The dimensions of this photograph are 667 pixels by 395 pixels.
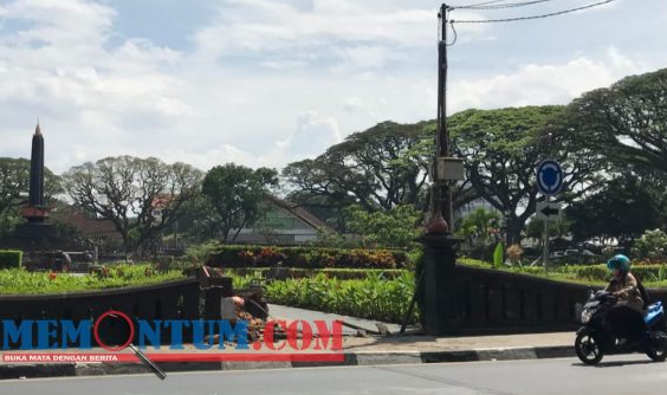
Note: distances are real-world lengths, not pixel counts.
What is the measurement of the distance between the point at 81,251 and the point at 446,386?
202 feet

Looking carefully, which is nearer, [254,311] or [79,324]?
[79,324]

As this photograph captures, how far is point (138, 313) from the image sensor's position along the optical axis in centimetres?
1187

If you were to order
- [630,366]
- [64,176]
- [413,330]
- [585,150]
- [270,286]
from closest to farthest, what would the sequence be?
[630,366], [413,330], [270,286], [585,150], [64,176]

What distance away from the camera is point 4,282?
17.7 metres

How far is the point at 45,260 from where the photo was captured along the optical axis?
50537 millimetres

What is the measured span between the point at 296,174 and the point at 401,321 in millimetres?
61846

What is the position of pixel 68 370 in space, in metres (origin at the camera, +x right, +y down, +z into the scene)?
(-3.01, 1.96, 9.97)

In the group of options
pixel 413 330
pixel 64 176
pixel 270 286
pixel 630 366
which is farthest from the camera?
pixel 64 176

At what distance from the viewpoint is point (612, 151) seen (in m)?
55.9

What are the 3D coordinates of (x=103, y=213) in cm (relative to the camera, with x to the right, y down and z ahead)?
(-2005, 139, 7677)

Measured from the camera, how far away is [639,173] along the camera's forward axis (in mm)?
62386

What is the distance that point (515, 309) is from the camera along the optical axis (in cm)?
1435

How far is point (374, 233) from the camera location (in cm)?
5192

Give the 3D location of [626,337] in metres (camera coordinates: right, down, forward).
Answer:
(3.76, 1.80, 11.29)

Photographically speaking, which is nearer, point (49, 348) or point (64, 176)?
point (49, 348)

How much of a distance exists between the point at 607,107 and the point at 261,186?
34.1 metres

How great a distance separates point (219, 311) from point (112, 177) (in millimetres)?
65724

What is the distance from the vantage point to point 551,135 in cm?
5694

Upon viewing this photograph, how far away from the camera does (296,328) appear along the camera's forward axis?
43.2 feet

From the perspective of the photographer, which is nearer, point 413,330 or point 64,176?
point 413,330

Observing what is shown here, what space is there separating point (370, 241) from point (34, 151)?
26900 millimetres

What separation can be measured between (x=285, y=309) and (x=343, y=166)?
5507 cm
